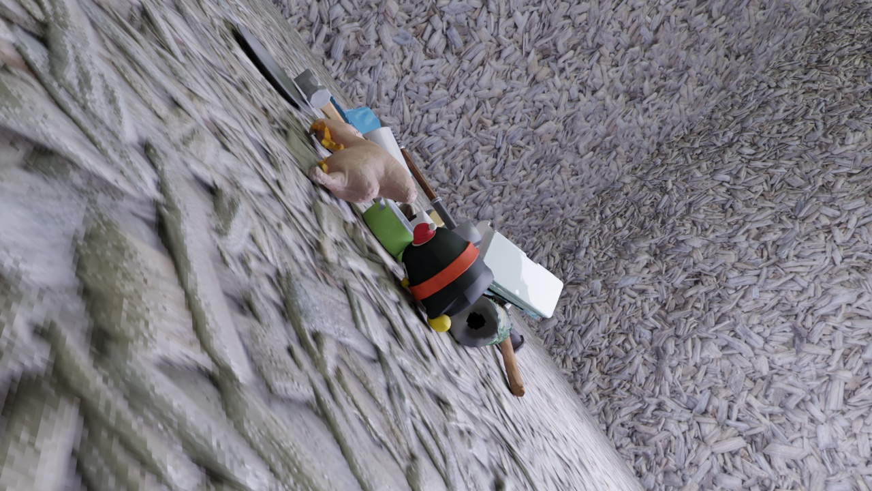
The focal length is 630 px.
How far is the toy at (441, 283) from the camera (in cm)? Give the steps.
Edges: (414, 225), (483, 293)
Actual span across the line of sight ≈ 11.5 cm
Span in the image = √((483 − 414)² + (293 − 225)²) = 97 px
Distance from the camera = focal length × actual span / span in the image = 630 × 11.5 / 97 = 74.7 cm
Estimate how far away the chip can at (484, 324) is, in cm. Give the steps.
Edges: (457, 342), (505, 308)
Actual span across the line of sight ≈ 8.8 cm
Span in the image = √((505 − 457)² + (342 − 308)²) = 59 px
Distance from the camera = focal length × actual span / span in the image = 630 × 8.8 / 59 = 94.0 cm
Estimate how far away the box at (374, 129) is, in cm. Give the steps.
Edges: (330, 101), (408, 167)
Actual span across the line of sight ≈ 23.9 cm
Span in the image = √((408 − 330)² + (167 − 101)²) = 102 px
Distance from the camera = focal length × actual span / span in the image = 630 × 23.9 / 102 = 147.6 cm
